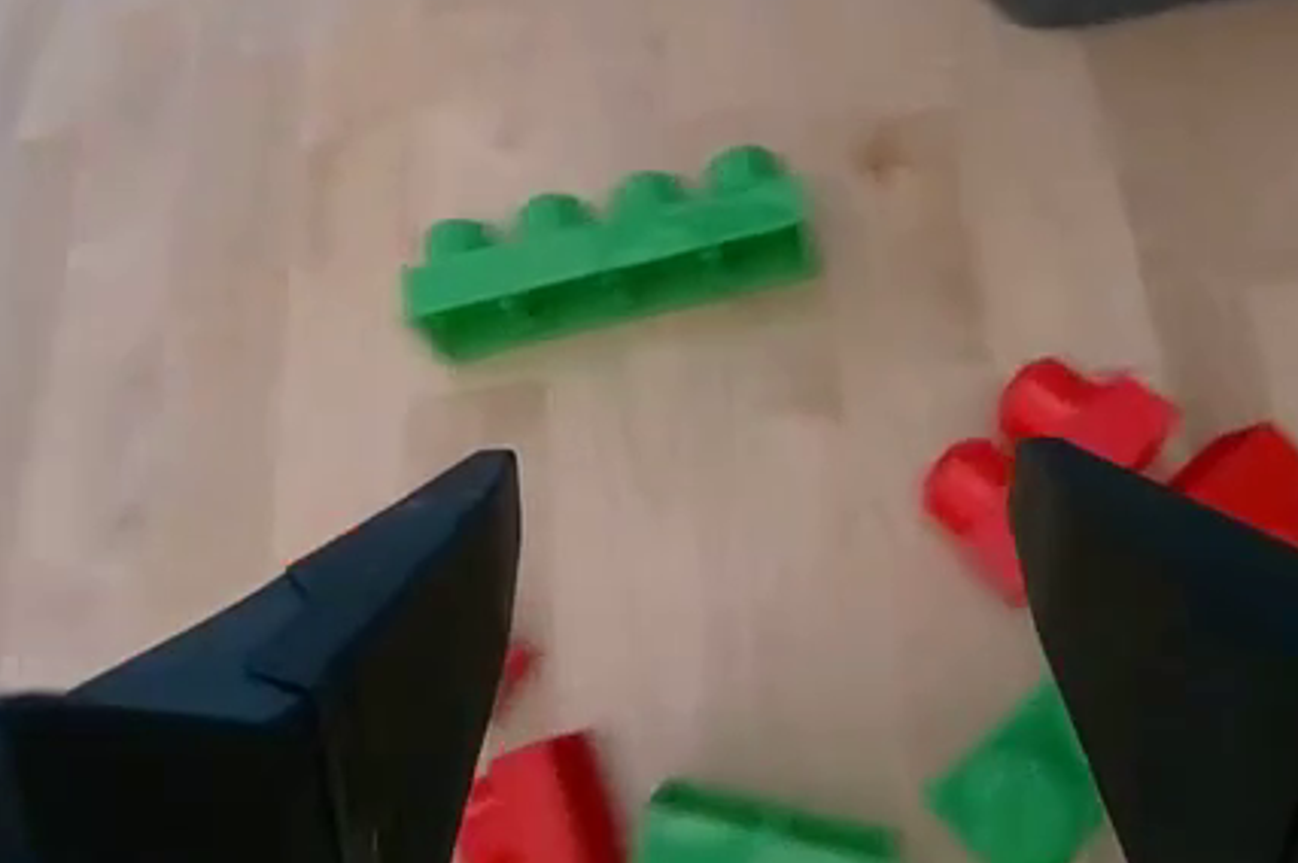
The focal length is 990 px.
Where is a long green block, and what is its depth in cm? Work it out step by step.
Position in the image: (603, 281)
Opposite edges: (403, 302), (808, 204)
Size in pixels = √((808 - 403)² + (302 - 204)²) = 417 px
True size ≈ 12.6 cm
Depth = focal length · true size / size in pixels = 990 · 12.6 / 417 = 29.9 cm
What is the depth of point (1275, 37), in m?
0.316
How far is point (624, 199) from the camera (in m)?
0.308
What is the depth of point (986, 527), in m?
0.252
